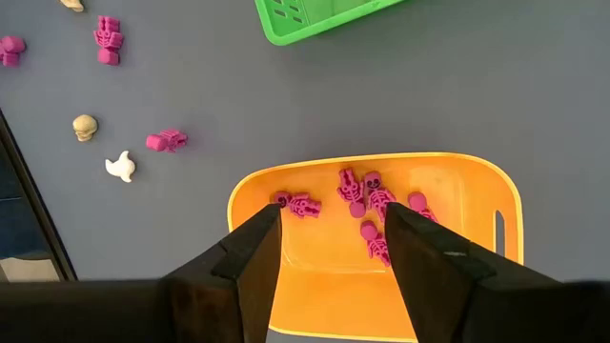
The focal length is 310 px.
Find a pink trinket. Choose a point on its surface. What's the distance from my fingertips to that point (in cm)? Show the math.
Where the fingertips would meet: at (332, 223), depth ~ 10.9 cm
Pink trinket: at (303, 206), depth ~ 22.0 cm
Ahead = object depth - fingertip depth = 22.0 - 10.9 = 11.1 cm
Right of the fingertips ~ -1.0 cm
Down from the fingertips ~ 0.7 cm
Total distance = sqrt(ahead**2 + right**2 + down**2) = sqrt(11.1**2 + (-1.0)**2 + 0.7**2) = 11.2 cm
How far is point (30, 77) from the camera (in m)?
0.269
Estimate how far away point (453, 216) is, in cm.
20.5
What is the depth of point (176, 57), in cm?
23.3
